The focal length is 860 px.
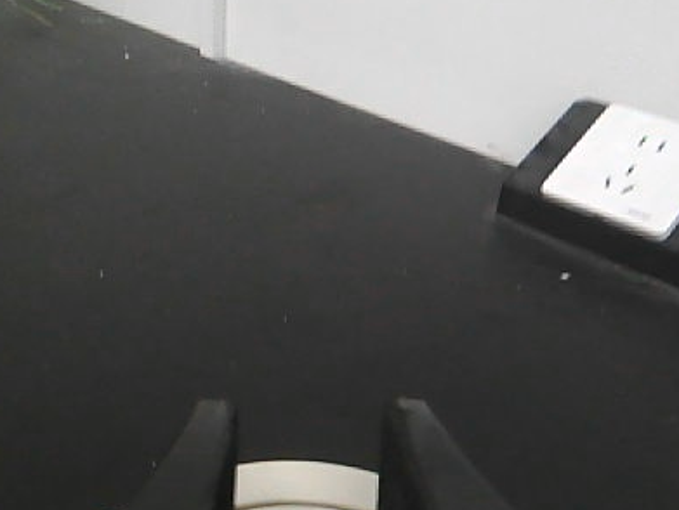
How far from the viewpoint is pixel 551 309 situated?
482mm

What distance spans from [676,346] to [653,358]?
2.0 centimetres

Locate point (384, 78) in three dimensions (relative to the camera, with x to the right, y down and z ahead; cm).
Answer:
(4.0, -15.5, 75.0)

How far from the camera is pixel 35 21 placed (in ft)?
3.211

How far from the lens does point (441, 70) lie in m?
0.702

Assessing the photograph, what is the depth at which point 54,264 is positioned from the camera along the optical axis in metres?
0.490

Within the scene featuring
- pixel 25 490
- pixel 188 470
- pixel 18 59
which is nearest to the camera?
pixel 188 470

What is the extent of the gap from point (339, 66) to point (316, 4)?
60 millimetres

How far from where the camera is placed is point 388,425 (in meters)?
0.116

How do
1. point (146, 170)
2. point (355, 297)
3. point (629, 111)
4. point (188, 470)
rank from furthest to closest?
point (146, 170) > point (629, 111) > point (355, 297) > point (188, 470)

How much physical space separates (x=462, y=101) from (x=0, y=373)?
0.436m

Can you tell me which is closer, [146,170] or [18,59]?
[146,170]

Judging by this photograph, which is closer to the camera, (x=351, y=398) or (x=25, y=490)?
(x=25, y=490)

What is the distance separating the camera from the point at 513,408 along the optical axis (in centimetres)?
40.0

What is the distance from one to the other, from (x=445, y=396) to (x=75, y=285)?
213 millimetres

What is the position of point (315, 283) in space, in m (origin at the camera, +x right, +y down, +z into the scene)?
(-0.014, 0.016, 0.491)

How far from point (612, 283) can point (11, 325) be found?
1.109ft

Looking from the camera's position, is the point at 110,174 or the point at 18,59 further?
the point at 18,59

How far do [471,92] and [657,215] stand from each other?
217mm

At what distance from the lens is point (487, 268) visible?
521 mm

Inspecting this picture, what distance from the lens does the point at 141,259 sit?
50.2 cm

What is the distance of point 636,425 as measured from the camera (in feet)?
1.294

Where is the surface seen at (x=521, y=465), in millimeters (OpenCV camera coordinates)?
(77, 89, 365)
